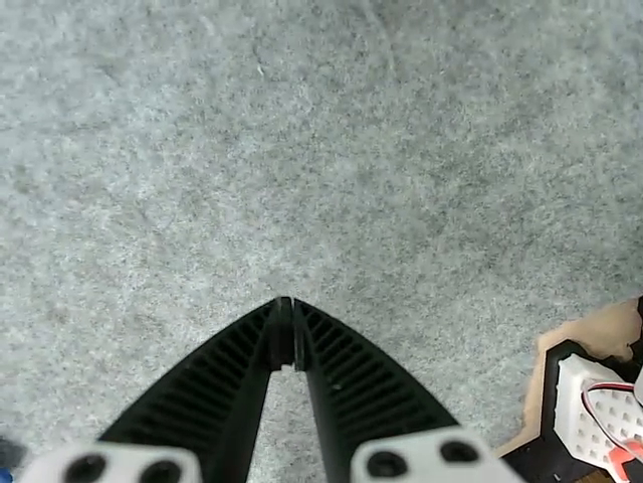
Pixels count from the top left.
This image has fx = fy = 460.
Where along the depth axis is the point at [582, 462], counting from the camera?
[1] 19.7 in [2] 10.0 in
2
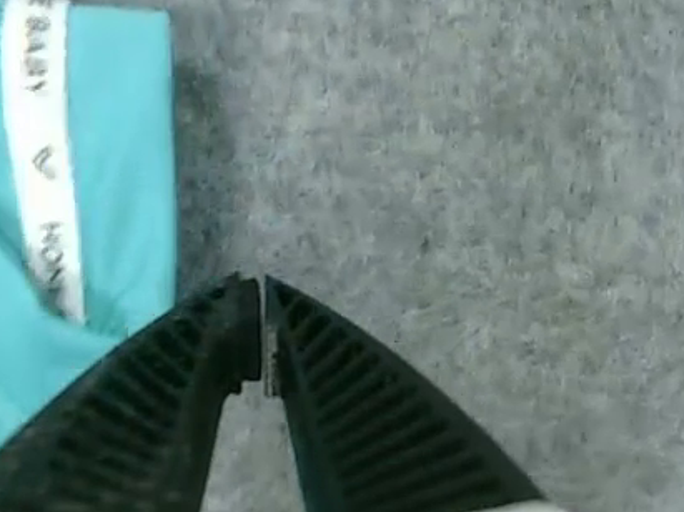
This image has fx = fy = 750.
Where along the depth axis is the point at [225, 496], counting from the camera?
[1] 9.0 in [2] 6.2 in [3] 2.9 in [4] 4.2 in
2
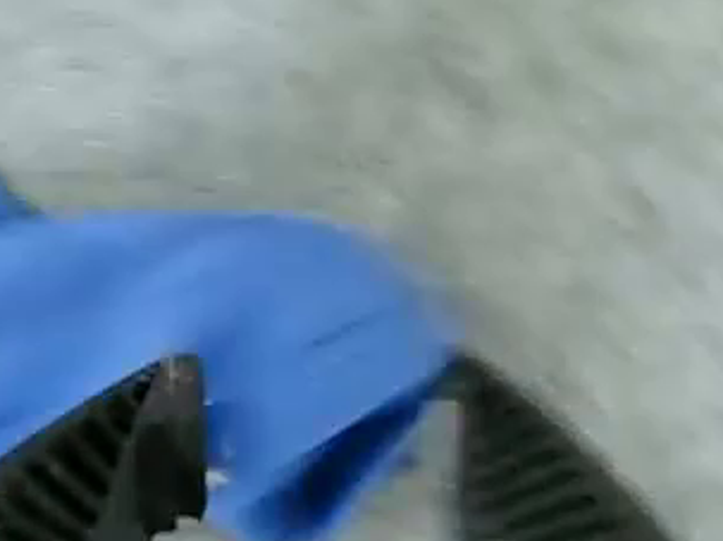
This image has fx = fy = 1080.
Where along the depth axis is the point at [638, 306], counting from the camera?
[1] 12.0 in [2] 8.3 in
1
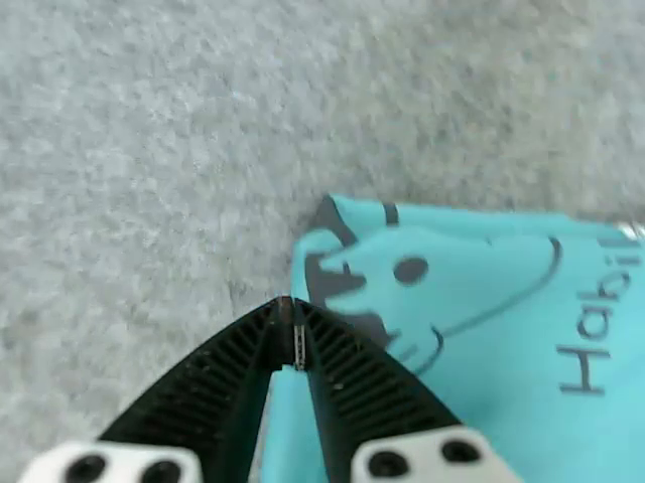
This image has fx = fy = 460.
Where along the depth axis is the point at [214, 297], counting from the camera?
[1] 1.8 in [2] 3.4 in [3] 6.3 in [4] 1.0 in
3
